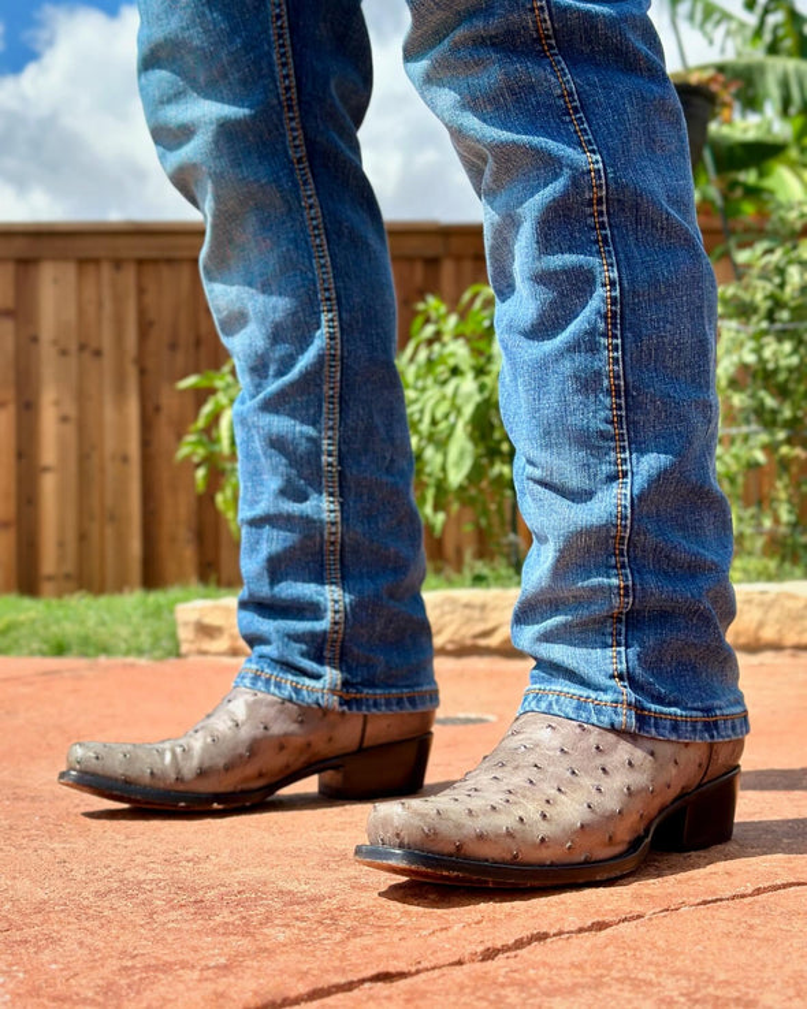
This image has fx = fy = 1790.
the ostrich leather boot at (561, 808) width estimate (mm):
126
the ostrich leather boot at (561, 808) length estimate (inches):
11
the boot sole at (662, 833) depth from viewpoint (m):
1.39
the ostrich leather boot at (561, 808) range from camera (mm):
1325
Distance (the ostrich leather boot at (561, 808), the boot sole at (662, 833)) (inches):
4
